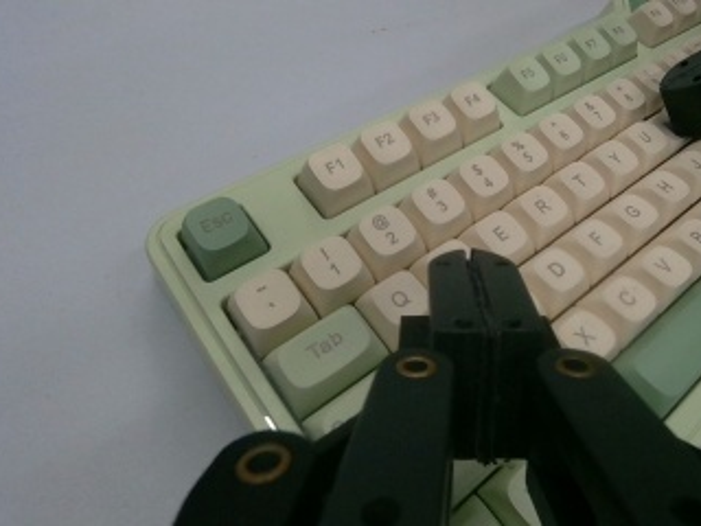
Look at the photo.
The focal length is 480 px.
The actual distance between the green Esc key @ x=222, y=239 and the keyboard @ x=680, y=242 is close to 136 mm.
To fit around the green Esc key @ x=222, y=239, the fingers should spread 17 mm.
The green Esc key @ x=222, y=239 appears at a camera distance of 127 mm.
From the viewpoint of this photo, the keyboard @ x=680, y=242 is 149 mm away.
